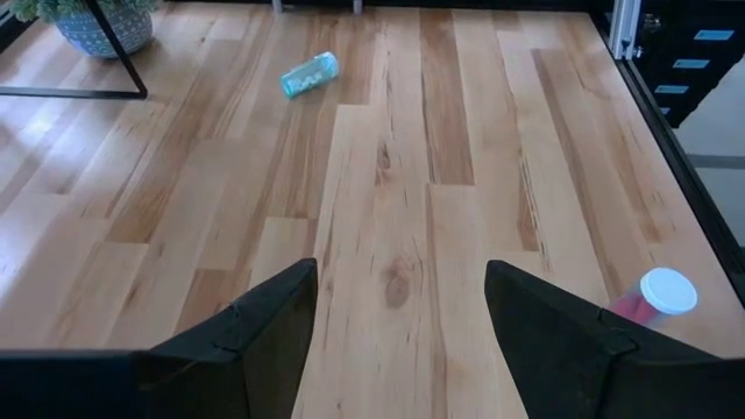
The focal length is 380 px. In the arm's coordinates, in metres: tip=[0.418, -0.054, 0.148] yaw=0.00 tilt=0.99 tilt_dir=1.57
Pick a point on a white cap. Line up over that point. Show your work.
White cap: pixel (668, 290)
Spot straight below the gripper: (393, 395)
Error right in the image ≈ 0.156 m
Error up in the image ≈ 0.042 m
Image right, in the arm's axes = (cos(yaw), sin(yaw)) = (cos(0.00), sin(0.00)) = (1.000, 0.000)
Image up, in the arm's axes = (-sin(yaw), cos(yaw)) = (0.000, 1.000)
Move = error right * image right + error up * image up = 0.156 * (1.000, 0.000) + 0.042 * (0.000, 1.000) = (0.156, 0.042) m
New position = tip + move = (0.418, -0.054) + (0.156, 0.042) = (0.574, -0.012) m
Length of the move = sqrt(0.156^2 + 0.042^2) = 0.162 m
Lined up before moving (within 0.02 m)? 0.162 >= 0.02, so no
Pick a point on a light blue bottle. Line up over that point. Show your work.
Light blue bottle: pixel (314, 71)
Spot straight below the gripper: (393, 395)
Error right in the image ≈ -0.077 m
Error up in the image ≈ 0.314 m
Image right, in the arm's axes = (cos(yaw), sin(yaw)) = (cos(0.00), sin(0.00)) = (1.000, 0.000)
Image up, in the arm's axes = (-sin(yaw), cos(yaw)) = (0.000, 1.000)
Move = error right * image right + error up * image up = -0.077 * (1.000, 0.000) + 0.314 * (0.000, 1.000) = (-0.077, 0.314) m
New position = tip + move = (0.418, -0.054) + (-0.077, 0.314) = (0.341, 0.260) m
Length of the move = sqrt((-0.077)^2 + 0.314^2) = 0.323 m
Lined up before moving (within 0.02 m)? 0.323 >= 0.02, so no
